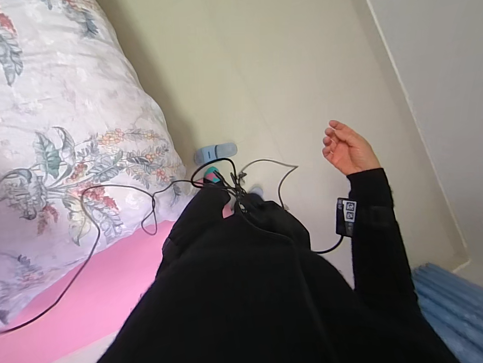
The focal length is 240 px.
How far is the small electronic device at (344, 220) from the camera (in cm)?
44.7
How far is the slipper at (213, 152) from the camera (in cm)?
134.6
